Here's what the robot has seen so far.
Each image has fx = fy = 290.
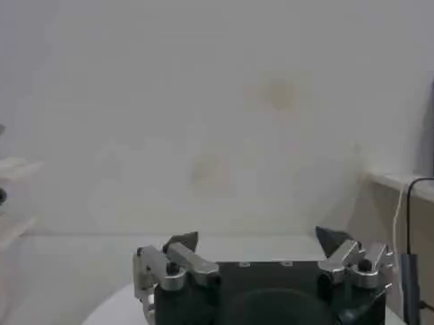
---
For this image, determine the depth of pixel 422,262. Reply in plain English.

The camera is 667 millimetres from pixel 422,262.

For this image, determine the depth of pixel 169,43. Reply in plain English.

Maybe 585 millimetres.

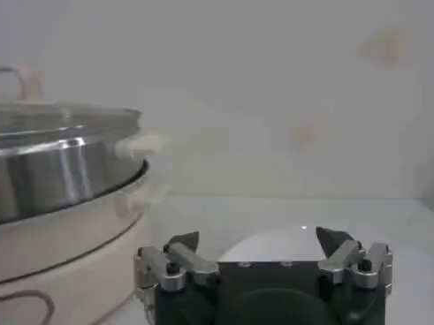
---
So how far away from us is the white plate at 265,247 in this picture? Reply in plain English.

The white plate at 265,247 sits about 424 millimetres away.

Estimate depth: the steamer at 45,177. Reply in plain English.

Maybe 267 millimetres.

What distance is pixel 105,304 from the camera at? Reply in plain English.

The depth is 341 millimetres.

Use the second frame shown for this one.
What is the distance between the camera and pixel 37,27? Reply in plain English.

About 664 millimetres.

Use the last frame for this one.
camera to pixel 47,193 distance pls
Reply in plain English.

I'd say 271 millimetres.

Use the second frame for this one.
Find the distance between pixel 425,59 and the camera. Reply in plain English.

That's 516 millimetres.

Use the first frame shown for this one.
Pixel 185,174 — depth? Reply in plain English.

Somewhere near 623 millimetres.

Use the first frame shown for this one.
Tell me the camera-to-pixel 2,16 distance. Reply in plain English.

It's 558 millimetres away.

